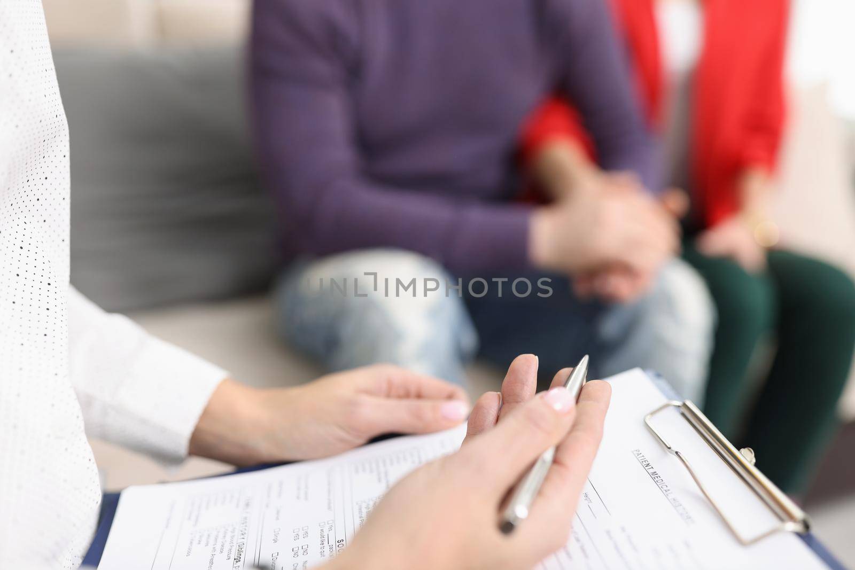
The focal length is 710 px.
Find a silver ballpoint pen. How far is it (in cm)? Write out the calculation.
Position in the image: (541, 464)
Edges: (506, 532), (587, 354)
Apparent size = √((587 - 506)² + (532 - 354)²) = 196 px
True size ≈ 11.0 cm
Depth = focal length × true size / apparent size = 710 × 11.0 / 196 = 39.8 cm
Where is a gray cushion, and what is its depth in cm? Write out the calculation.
Position in the image: (162, 179)
Edges: (136, 53), (187, 299)
Apparent size = √((187 - 136)² + (299 - 53)²) = 251 px
True size ≈ 40.6 cm
Depth = focal length × true size / apparent size = 710 × 40.6 / 251 = 114.8 cm
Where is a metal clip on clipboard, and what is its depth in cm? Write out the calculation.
Position in the image: (738, 467)
Edges: (662, 405), (806, 531)
Apparent size = √((806 - 662)² + (531 - 405)²) = 191 px
True size ≈ 11.8 cm
Depth = focal length × true size / apparent size = 710 × 11.8 / 191 = 43.9 cm
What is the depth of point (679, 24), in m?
1.44
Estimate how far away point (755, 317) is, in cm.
104.3
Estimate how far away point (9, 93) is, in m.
0.42
